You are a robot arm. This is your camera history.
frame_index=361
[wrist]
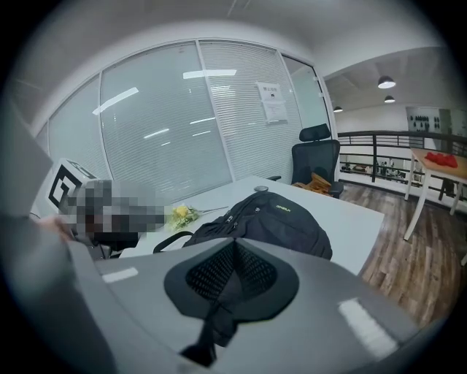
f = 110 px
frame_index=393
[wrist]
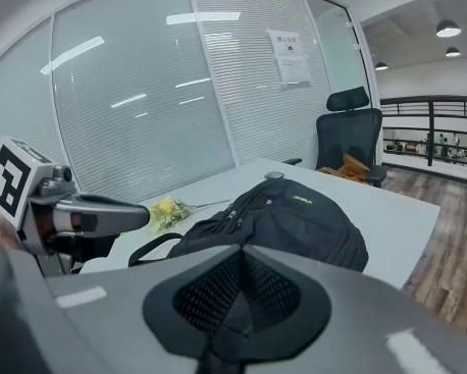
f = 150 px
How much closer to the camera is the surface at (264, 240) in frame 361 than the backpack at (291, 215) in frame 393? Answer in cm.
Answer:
6.5 cm
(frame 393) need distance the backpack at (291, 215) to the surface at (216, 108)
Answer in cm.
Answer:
87.3 cm
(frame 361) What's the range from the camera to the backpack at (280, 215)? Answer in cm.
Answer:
30.0 cm
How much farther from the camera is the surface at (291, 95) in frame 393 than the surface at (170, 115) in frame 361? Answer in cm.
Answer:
28.0 cm
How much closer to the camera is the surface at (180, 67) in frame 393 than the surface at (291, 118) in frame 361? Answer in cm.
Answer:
37.6 cm
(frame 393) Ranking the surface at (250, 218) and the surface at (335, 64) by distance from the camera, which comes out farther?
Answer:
the surface at (335, 64)
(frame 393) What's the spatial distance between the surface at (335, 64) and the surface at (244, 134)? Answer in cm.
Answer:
132.4 cm
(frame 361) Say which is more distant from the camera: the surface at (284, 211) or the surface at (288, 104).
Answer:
the surface at (288, 104)
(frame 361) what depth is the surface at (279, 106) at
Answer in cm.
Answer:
107.3 cm
